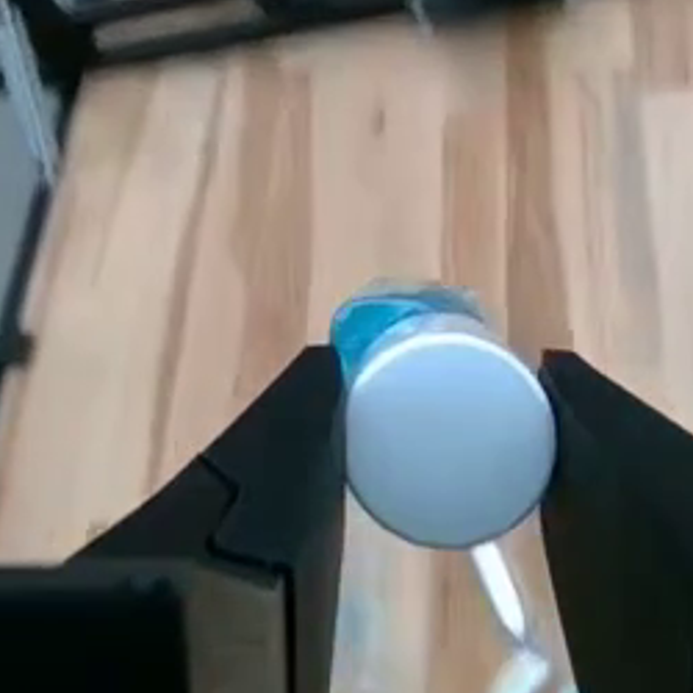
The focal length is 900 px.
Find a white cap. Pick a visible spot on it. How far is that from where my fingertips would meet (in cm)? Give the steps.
Where the fingertips would meet: at (439, 389), depth ≈ 10.9 cm
White cap: at (447, 406), depth ≈ 9.0 cm
Forward = object depth - fingertip depth = 9.0 - 10.9 = -1.9 cm
Right of the fingertips ≈ -0.1 cm
Down from the fingertips ≈ -0.2 cm
Total distance = √(forward² + right² + down²) = √((-1.9)² + (-0.1)² + (-0.2)²) = 1.9 cm
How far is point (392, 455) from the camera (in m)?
0.090
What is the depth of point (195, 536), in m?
0.063
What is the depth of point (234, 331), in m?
0.601
